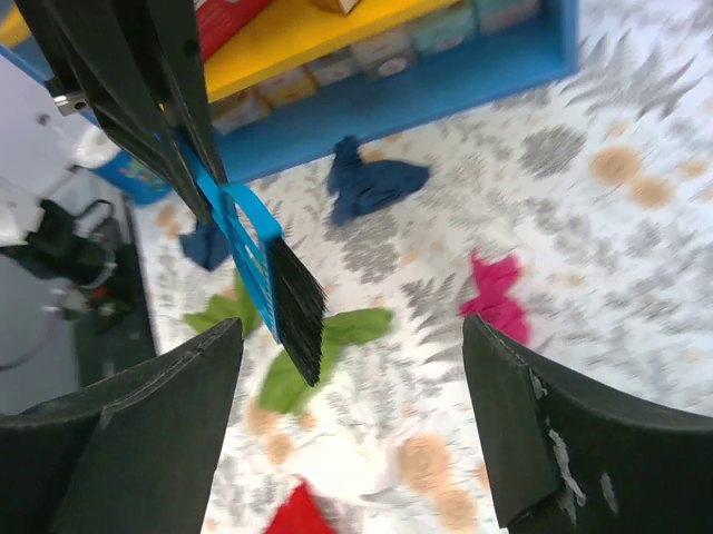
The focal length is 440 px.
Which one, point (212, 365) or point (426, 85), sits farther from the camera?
point (426, 85)

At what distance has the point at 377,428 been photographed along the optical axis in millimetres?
388

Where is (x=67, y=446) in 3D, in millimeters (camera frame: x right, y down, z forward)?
(-40, 24, 60)

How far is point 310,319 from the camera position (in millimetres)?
172

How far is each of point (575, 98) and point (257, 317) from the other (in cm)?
40.4

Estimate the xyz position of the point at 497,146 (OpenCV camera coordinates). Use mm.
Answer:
(147, -131, 456)

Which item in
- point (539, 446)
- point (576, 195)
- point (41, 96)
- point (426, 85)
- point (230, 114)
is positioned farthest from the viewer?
point (41, 96)

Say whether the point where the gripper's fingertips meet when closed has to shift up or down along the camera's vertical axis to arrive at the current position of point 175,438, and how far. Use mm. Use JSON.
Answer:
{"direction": "down", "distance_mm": 18}

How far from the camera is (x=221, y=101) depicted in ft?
1.886

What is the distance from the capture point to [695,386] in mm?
307

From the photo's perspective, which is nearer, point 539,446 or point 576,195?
point 539,446

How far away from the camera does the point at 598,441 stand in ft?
0.218

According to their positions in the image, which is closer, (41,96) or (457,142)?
(457,142)

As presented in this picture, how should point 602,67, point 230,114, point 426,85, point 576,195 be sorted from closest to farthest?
point 576,195 → point 602,67 → point 426,85 → point 230,114

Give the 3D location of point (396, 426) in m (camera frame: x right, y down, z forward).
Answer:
(0.034, 0.136, 0.382)

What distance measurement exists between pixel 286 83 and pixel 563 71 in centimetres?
33.6

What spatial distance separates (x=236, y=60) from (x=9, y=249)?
35.8 cm

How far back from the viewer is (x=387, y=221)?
0.475 metres

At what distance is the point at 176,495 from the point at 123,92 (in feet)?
0.558

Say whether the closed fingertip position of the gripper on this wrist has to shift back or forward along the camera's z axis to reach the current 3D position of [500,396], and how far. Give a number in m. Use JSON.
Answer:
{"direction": "back", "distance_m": 0.038}

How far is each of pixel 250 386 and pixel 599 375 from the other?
329mm

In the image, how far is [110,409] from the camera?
7.3cm

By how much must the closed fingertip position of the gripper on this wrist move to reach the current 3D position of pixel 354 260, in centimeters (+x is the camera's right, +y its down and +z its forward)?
(-0.1, -3.1, 32.2)

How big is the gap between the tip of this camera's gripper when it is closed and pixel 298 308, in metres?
0.033

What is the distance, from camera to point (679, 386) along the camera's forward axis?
31.0 centimetres

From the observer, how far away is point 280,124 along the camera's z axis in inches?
23.71

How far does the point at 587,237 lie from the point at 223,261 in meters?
0.409
